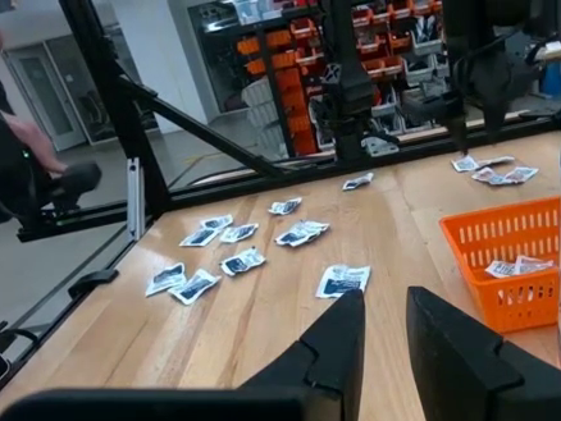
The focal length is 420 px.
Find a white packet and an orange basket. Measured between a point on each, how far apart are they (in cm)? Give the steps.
White packet: at (345, 277), depth ≈ 42.6 cm
Orange basket: at (501, 232), depth ≈ 37.5 cm
Offset in the image plane ≈ 14.8 cm
Depth offset = 42.6 − 37.5 = 5.1 cm
Total distance = √(offset in the image plane² + depth offset²) = √(14.8² + 5.1²) = 15.7 cm
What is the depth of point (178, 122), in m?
0.700
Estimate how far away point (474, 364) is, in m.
0.065
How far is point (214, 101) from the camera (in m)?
4.923
